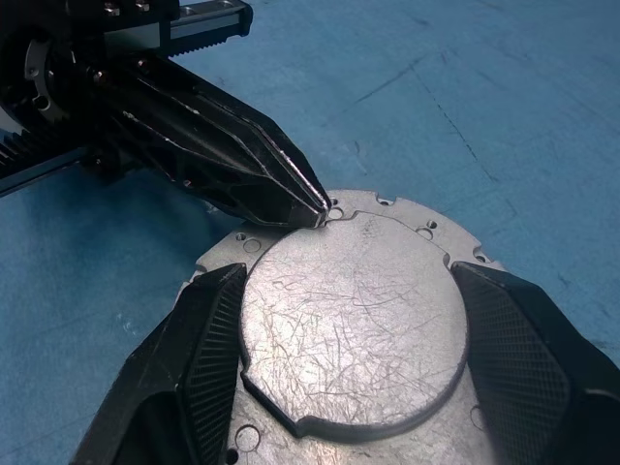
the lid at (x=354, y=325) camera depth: 8.9 centimeters.
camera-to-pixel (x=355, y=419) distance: 7.6 centimeters.
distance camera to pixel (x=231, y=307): 8.6 centimeters.
